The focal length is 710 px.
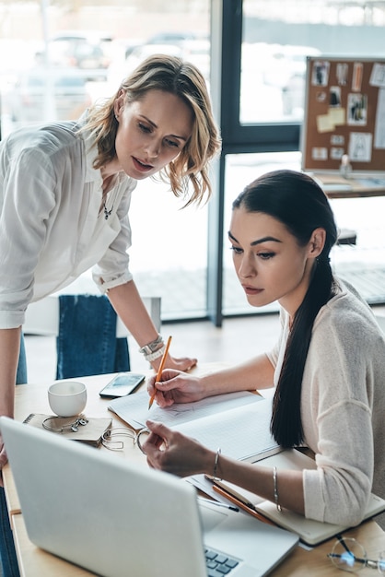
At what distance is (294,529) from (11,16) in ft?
9.51

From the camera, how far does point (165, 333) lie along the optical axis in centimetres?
382

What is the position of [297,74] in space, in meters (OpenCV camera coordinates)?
(0.55, -1.12, 3.71)

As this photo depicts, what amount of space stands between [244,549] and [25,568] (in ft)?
1.08

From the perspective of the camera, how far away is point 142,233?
152 inches

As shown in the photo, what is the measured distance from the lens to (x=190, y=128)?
1.56m

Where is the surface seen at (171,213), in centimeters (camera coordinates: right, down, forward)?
(-11, -41, 385)

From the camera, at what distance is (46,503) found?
103cm

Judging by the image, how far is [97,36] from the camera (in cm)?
343

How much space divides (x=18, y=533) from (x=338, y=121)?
290 cm

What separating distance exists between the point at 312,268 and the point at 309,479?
41 centimetres

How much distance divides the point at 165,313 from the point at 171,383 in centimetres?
240

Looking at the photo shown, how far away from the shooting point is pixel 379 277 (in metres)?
4.25

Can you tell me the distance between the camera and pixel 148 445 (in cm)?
120

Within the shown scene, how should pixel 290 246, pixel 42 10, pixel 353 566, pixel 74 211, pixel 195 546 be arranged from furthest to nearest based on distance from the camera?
pixel 42 10 → pixel 74 211 → pixel 290 246 → pixel 353 566 → pixel 195 546

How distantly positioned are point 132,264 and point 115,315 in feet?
6.44

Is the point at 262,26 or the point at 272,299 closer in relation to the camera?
the point at 272,299

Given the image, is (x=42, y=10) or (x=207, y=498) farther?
(x=42, y=10)

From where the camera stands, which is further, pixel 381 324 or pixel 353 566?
pixel 381 324

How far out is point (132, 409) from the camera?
1531 mm

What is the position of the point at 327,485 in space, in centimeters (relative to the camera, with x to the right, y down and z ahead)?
(21, 31, 112)

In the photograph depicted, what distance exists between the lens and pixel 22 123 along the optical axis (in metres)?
3.47

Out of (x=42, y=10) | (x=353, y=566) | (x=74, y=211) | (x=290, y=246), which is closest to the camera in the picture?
(x=353, y=566)
